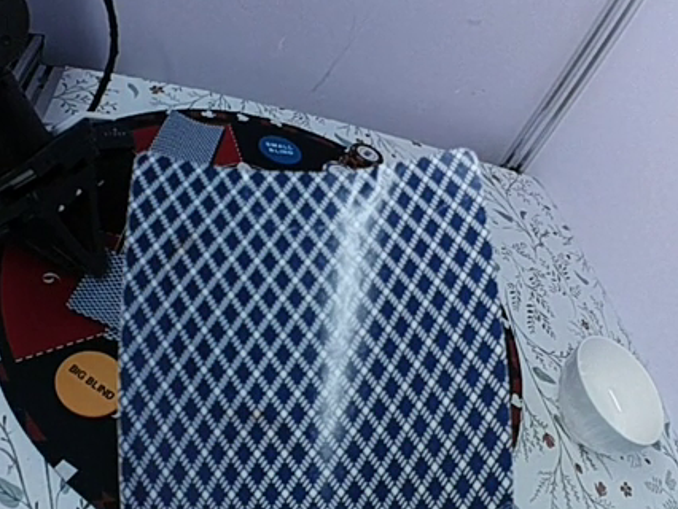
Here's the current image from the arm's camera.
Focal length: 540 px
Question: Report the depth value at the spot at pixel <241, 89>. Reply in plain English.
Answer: That's 0.696 meters.

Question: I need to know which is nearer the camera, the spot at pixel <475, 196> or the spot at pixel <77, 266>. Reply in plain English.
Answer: The spot at pixel <475, 196> is closer.

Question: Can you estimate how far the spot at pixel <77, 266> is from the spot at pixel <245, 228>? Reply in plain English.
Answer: They're about 0.323 meters apart.

